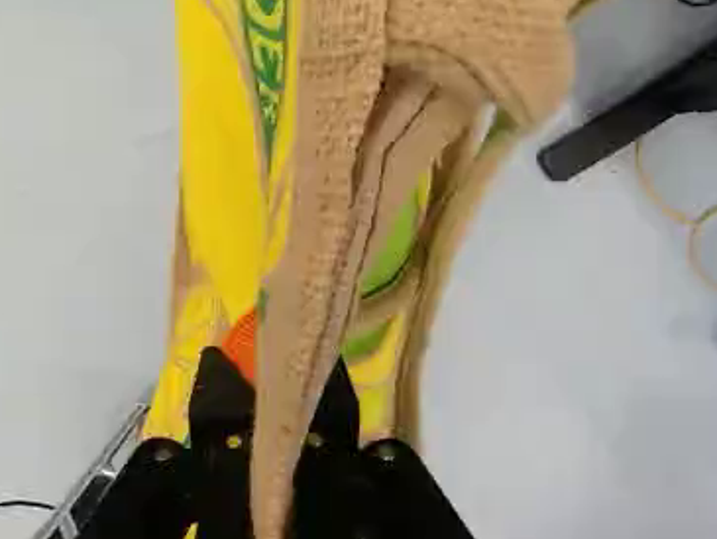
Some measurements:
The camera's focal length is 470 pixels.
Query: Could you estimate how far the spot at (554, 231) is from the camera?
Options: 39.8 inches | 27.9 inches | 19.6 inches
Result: 39.8 inches
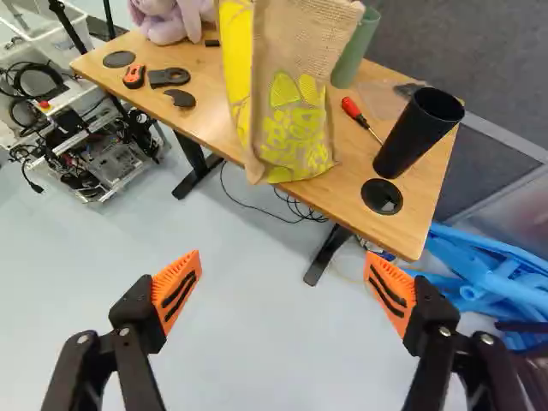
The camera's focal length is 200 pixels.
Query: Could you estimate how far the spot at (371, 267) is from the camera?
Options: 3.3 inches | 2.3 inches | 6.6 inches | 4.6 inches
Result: 6.6 inches
